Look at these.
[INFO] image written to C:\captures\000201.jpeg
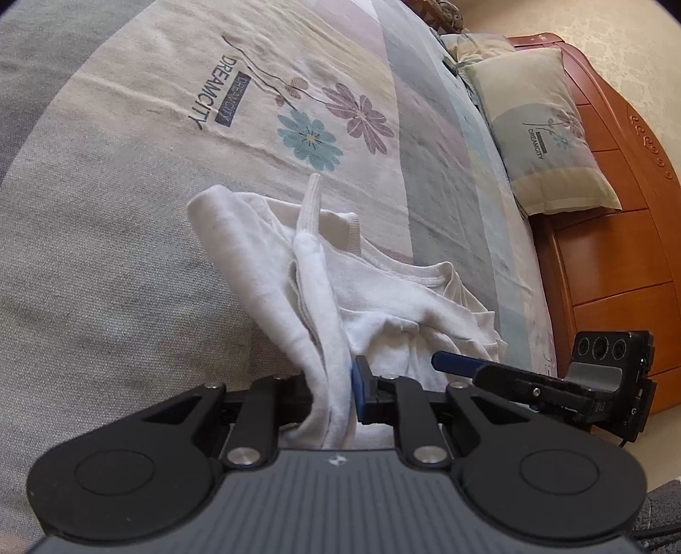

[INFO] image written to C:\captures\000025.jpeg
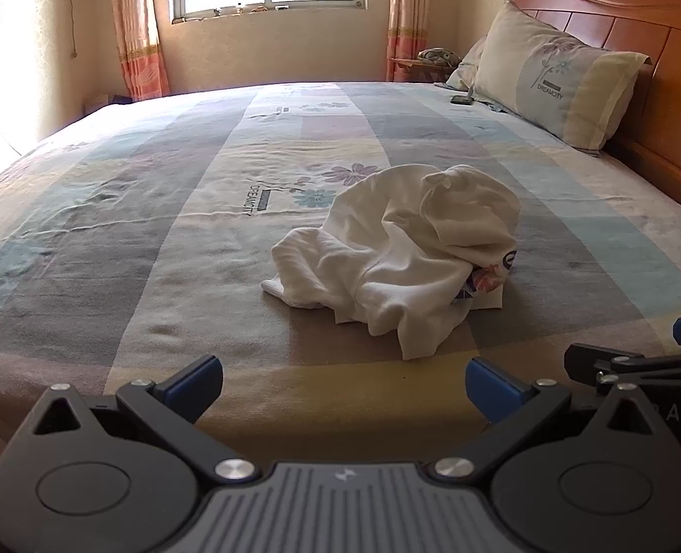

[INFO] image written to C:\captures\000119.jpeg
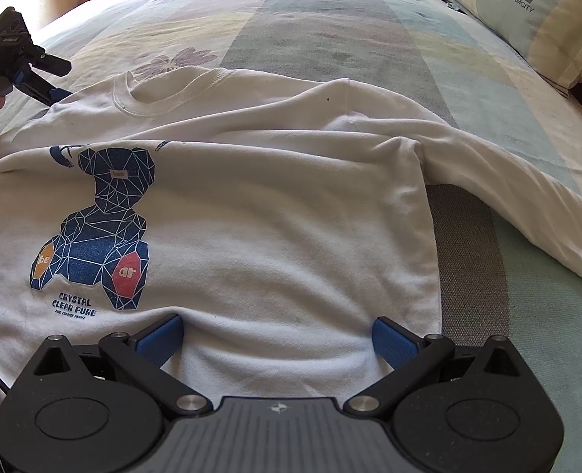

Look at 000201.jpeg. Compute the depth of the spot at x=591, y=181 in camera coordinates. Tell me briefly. Roughly 0.655 meters from the viewpoint.
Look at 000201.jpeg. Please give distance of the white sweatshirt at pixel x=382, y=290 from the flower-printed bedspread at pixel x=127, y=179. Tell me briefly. I get 0.194 meters.
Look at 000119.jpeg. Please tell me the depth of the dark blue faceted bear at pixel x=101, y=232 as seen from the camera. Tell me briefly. 0.163 meters from the camera.
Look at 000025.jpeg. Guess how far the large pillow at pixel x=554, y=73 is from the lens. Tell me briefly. Approximately 0.829 meters.
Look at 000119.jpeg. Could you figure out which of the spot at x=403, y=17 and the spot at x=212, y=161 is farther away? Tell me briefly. The spot at x=403, y=17, it's more distant.
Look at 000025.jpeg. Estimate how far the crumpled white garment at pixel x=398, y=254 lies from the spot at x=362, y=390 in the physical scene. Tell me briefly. Roughly 0.121 meters.
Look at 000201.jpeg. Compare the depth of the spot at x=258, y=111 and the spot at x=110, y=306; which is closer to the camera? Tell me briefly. I'd say the spot at x=110, y=306.
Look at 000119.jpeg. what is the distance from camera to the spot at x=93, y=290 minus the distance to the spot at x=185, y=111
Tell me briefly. -0.065 meters.
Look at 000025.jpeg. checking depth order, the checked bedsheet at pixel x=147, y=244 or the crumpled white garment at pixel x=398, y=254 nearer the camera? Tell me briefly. The crumpled white garment is the nearer one.
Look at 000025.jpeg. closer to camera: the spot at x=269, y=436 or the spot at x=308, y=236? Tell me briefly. The closer one is the spot at x=269, y=436.
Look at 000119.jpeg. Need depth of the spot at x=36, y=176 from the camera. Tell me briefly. Somewhere near 0.178 meters.
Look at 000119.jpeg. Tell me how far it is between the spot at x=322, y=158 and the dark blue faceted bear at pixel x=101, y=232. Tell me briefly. My estimate is 0.149 meters.
